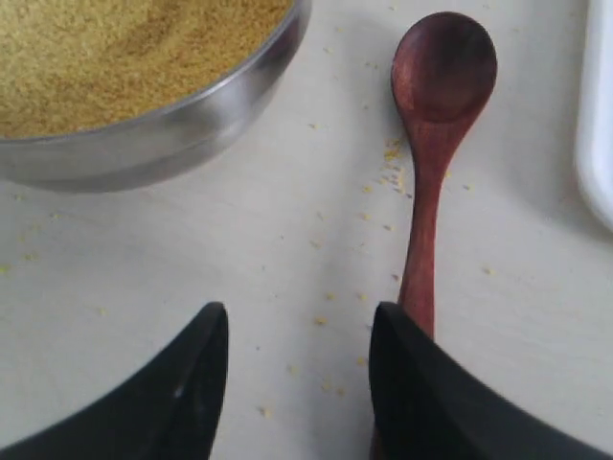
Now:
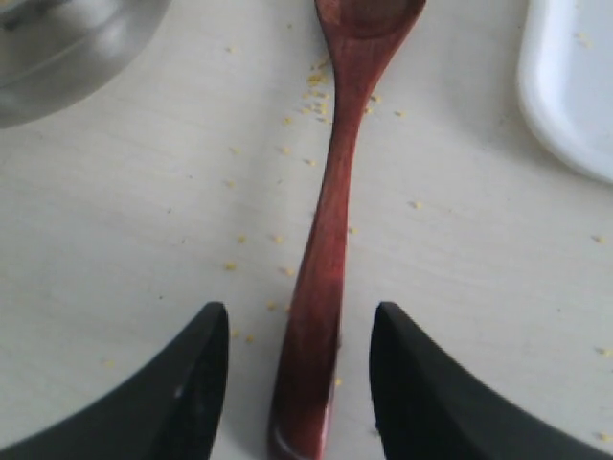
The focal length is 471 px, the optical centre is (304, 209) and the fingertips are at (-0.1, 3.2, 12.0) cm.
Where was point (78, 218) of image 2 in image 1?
[181, 272]
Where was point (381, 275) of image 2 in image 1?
[462, 336]
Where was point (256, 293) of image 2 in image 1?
[345, 348]
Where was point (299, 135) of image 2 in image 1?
[378, 203]
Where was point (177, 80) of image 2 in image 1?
[269, 151]
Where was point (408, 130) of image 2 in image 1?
[476, 203]
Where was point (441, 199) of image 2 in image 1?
[511, 268]
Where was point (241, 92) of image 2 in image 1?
[325, 163]
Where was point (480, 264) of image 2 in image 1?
[550, 330]
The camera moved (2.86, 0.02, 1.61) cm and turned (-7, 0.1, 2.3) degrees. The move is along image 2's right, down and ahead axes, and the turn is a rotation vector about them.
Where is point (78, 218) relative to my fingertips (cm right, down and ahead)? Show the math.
Match in image 1: (181, 272)
Lens distortion: small
With the camera's turn undone = (181, 272) rotated by (7, -0.1, -2.3) degrees = (183, 219)
Disparity in x = 183 - 78 = 105 px
Pixels from centre = 183 - 304 = -121 px
Depth = (focal length * move right - pixels from centre * move ahead) / disparity = (471 * 2.86 - (-121) * 1.61) / 105 = (1347.06 - (-194.81)) / 105 = 1541.87 / 105 = 14.7 cm
Right of the camera = (x - centre x) * depth / focal length = (78 - 304) * 14.7 / 471 = -7.1 cm
Down from the camera = (y - centre y) * depth / focal length = (218 - 209) * 14.7 / 471 = 0.3 cm
Offset = (right, down, depth) - fingertips = (-7.1, 0.3, 14.7) - (-0.1, 3.2, 12.0) = (-7.0, -2.9, 2.7) cm
Between the fingers? no
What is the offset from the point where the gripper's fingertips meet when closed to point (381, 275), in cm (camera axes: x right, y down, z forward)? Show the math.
Match in image 1: (462, 336)
Lens distortion: small
With the camera's turn undone = (462, 336) rotated by (7, -0.1, -2.3) degrees = (461, 270)
Disparity in x = 461 - 381 = 80 px
Pixels from centre = 461 - 304 = 157 px
Depth = (focal length * move right - pixels from centre * move ahead) / disparity = (471 * 2.86 - 157 * 1.61) / 80 = (1347.06 - 252.77) / 80 = 1094.29 / 80 = 13.7 cm
Right of the camera = (x - centre x) * depth / focal length = (381 - 304) * 13.7 / 471 = 2.2 cm
Down from the camera = (y - centre y) * depth / focal length = (275 - 209) * 13.7 / 471 = 1.9 cm
Offset = (right, down, depth) - fingertips = (2.2, 1.9, 13.7) - (-0.1, 3.2, 12.0) = (2.3, -1.3, 1.7) cm
Between the fingers? no
